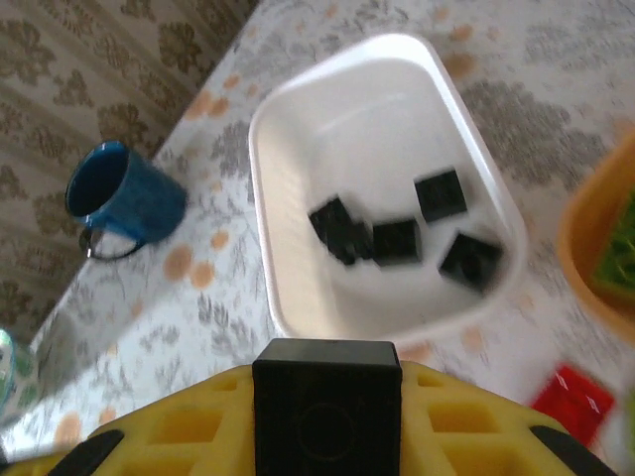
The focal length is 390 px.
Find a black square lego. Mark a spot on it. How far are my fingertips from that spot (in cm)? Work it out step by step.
Where the fingertips would meet: pixel (325, 385), depth ≈ 9.3 cm
Black square lego: pixel (325, 406), depth ≈ 7.1 cm
Ahead = object depth − fingertip depth = 7.1 − 9.3 = -2.2 cm
Right of the fingertips ≈ 0.0 cm
Down from the fingertips ≈ -0.5 cm
Straight-line distance = √(ahead² + right² + down²) = √((-2.2)² + 0.0² + (-0.5)²) = 2.3 cm
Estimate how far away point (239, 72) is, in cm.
49.0
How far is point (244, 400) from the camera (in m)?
0.072
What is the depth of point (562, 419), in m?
0.202
